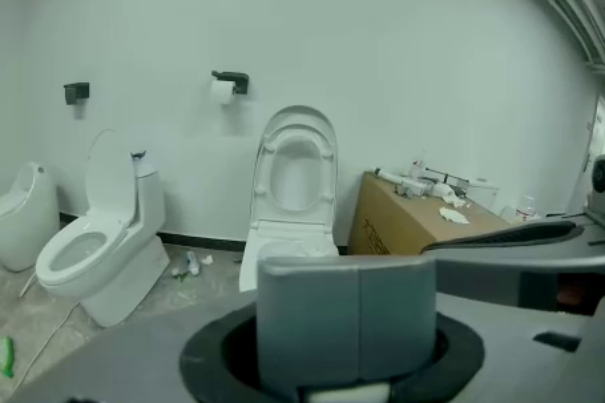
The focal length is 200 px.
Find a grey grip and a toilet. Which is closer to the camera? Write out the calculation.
Grey grip: pixel (354, 319), depth ≈ 6.1 cm
Toilet: pixel (294, 178), depth ≈ 92.0 cm
Comparison: 6.1 < 92.0
Answer: grey grip
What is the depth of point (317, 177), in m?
0.930
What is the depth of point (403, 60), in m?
1.012
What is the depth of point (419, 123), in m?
1.148
